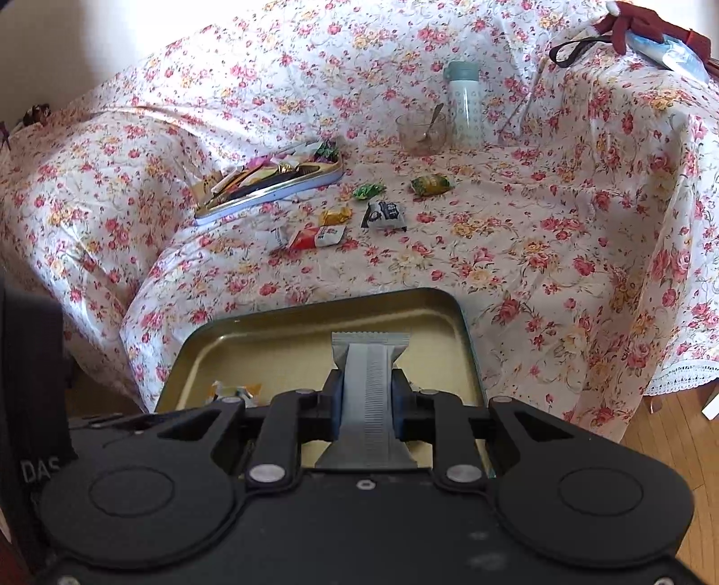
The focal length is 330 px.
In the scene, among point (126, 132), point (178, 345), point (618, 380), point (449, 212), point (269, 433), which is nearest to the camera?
point (269, 433)

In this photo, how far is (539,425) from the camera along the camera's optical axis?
0.073 m

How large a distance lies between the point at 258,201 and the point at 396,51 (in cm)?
38.6

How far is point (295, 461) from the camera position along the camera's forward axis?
60mm

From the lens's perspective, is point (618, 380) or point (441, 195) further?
point (441, 195)

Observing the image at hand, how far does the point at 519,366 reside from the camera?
31.0 centimetres

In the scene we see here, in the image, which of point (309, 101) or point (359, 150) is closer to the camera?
point (309, 101)

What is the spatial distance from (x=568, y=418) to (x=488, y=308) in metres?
0.143

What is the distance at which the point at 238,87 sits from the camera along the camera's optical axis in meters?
0.555

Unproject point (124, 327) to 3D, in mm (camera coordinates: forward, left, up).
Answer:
(414, 374, -51)

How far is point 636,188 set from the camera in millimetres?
250

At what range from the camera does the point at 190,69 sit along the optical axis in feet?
1.697

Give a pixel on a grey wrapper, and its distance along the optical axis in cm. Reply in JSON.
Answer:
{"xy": [369, 374], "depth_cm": 12.8}

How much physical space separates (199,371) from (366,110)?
59.6 cm

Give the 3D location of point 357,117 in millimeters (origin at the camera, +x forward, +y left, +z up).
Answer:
(658, 24, 383)

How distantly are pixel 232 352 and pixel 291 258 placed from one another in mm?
149

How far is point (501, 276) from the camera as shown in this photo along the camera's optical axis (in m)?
0.337

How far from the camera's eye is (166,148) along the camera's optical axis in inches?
22.36
